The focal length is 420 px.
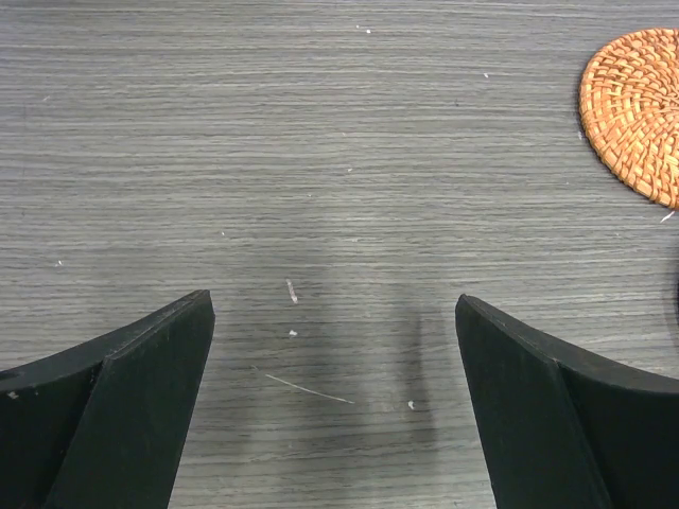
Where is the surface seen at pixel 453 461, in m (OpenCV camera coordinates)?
(0.044, 0.080, 0.160)

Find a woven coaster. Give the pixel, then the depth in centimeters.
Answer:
[637, 111], 20.4 centimeters

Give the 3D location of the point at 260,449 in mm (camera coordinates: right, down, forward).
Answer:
(-31, 74, 159)

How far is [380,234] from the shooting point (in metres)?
0.186

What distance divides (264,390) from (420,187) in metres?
0.113

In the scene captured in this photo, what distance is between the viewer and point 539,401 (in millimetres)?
89

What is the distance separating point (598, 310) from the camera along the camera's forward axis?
0.588ft

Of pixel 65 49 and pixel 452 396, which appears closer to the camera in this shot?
pixel 452 396

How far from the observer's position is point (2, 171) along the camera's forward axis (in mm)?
188

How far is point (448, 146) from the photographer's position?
0.657 feet

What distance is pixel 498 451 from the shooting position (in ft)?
0.366

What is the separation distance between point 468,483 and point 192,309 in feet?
0.400

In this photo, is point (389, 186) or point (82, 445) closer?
point (82, 445)

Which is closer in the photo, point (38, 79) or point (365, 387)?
point (365, 387)

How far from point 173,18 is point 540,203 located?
0.682 ft

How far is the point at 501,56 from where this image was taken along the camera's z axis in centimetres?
21.7

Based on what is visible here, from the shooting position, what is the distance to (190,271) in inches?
7.00

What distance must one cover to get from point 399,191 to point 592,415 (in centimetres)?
13.6
